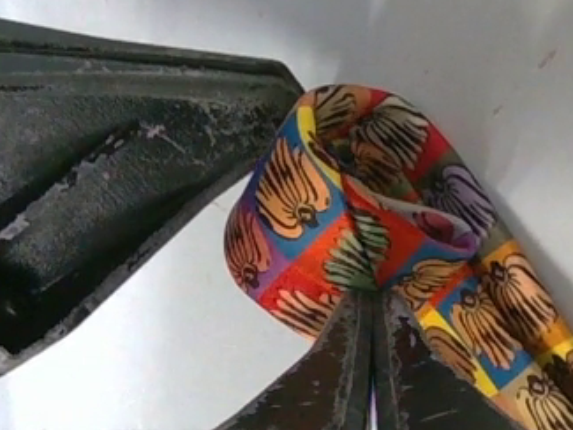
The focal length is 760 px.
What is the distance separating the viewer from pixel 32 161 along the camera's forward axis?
155mm

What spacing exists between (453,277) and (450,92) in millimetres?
39

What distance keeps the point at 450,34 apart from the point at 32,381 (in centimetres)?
26.1

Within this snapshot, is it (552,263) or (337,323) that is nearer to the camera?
(337,323)

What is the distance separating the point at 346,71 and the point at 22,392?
0.818 ft

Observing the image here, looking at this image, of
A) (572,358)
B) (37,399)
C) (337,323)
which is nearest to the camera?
(337,323)

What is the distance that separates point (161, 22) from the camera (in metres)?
0.212

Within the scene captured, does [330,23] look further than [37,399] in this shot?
No

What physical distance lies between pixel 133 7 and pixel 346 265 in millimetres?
117

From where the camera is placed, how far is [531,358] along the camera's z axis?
0.149 m

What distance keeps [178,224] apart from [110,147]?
0.89 inches

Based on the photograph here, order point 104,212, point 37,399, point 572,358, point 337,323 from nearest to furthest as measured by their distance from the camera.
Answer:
1. point 337,323
2. point 572,358
3. point 104,212
4. point 37,399

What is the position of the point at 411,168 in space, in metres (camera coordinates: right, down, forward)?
(0.026, -0.010, 0.157)

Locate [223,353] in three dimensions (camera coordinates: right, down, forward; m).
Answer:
(-0.019, 0.042, 0.236)

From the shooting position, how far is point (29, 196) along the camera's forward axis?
0.513 ft

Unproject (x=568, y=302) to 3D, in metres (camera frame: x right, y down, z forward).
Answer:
(0.057, 0.018, 0.148)

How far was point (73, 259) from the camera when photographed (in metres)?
0.169

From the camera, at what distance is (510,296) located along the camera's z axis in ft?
0.494

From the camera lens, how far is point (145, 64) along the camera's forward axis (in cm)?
15.6

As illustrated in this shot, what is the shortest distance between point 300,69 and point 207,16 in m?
0.033

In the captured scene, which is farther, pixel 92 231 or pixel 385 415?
pixel 92 231

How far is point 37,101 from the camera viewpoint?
149 millimetres

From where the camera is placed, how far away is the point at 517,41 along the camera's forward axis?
0.140 meters
